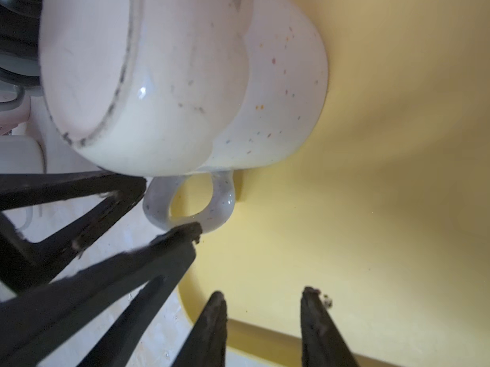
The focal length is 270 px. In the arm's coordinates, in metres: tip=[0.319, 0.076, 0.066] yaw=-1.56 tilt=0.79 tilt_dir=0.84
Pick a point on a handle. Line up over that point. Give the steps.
Handle: at (163, 189)
Spot straight below the gripper: (320, 259)
Error right in the picture: about -0.054 m
Error up in the picture: about 0.035 m
Picture right, in the arm's axes = (cos(yaw), sin(yaw)) = (cos(-1.56), sin(-1.56)) = (0.011, -1.000)
Picture up, in the arm's axes = (-sin(yaw), cos(yaw)) = (1.000, 0.011)
Move = error right * picture right + error up * picture up = -0.054 * (0.011, -1.000) + 0.035 * (1.000, 0.011) = (0.034, 0.054) m
Target = tip + move = (0.319, 0.076) + (0.034, 0.054) = (0.353, 0.130) m
Distance to move = sqrt(0.034^2 + 0.054^2) = 0.064 m
Already lined up (within 0.02 m)? 0.064 >= 0.02, so no
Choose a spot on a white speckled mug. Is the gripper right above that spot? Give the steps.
White speckled mug: at (183, 60)
Spot straight below the gripper: (320, 259)
Error right in the picture: about 0.002 m
Error up in the picture: about 0.071 m
Picture right, in the arm's axes = (cos(yaw), sin(yaw)) = (cos(-1.56), sin(-1.56)) = (0.011, -1.000)
Picture up, in the arm's axes = (-sin(yaw), cos(yaw)) = (1.000, 0.011)
Move = error right * picture right + error up * picture up = 0.002 * (0.011, -1.000) + 0.071 * (1.000, 0.011) = (0.071, -0.001) m
Target = tip + move = (0.319, 0.076) + (0.071, -0.001) = (0.390, 0.075) m
Distance to move = sqrt(0.071^2 + (-0.001)^2) = 0.071 m
Lined up (within 0.02 m)? 0.071 >= 0.02, so no
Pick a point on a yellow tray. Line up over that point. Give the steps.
Yellow tray: at (458, 205)
Spot straight below the gripper: (320, 259)
Error right in the picture: about 0.058 m
Error up in the picture: about 0.030 m
Picture right, in the arm's axes = (cos(yaw), sin(yaw)) = (cos(-1.56), sin(-1.56)) = (0.011, -1.000)
Picture up, in the arm's axes = (-sin(yaw), cos(yaw)) = (1.000, 0.011)
Move = error right * picture right + error up * picture up = 0.058 * (0.011, -1.000) + 0.030 * (1.000, 0.011) = (0.031, -0.058) m
Target = tip + move = (0.319, 0.076) + (0.031, -0.058) = (0.350, 0.018) m
Distance to move = sqrt(0.031^2 + (-0.058)^2) = 0.066 m
Already lined up (within 0.02 m)? 0.066 >= 0.02, so no
